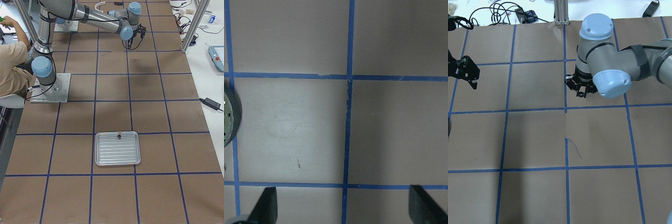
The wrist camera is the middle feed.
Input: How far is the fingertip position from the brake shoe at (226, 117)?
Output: 34.9 cm
